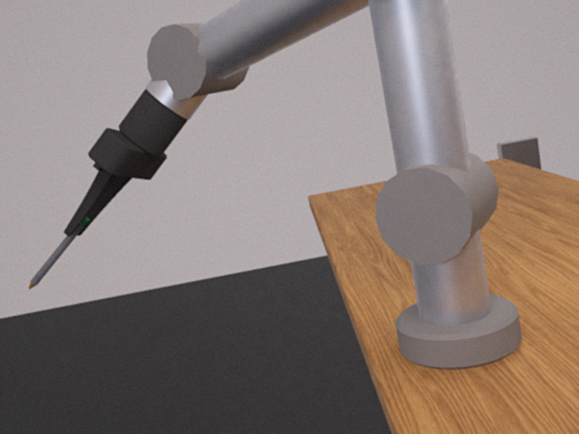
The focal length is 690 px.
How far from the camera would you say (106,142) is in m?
0.852

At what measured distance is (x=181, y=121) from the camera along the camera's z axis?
0.890 m

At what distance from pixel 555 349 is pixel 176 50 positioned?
0.546m

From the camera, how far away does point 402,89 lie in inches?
24.39

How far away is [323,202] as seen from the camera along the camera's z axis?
1632mm

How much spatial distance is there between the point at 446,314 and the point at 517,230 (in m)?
0.470

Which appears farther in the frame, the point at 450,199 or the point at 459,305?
the point at 459,305

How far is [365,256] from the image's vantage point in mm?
1091

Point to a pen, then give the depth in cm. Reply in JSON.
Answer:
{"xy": [56, 255], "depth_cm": 93.2}

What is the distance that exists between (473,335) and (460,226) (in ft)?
0.341

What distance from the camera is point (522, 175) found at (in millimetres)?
1485

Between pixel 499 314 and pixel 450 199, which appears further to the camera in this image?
pixel 499 314

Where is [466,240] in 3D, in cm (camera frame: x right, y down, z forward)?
(15.7, 2.0, 61.1)

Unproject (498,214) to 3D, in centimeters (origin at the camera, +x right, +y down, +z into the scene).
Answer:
(36.0, -0.4, 119.1)

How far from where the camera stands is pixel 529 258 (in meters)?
0.924

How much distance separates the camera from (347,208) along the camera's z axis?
1500 millimetres

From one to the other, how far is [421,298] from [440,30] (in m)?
0.253
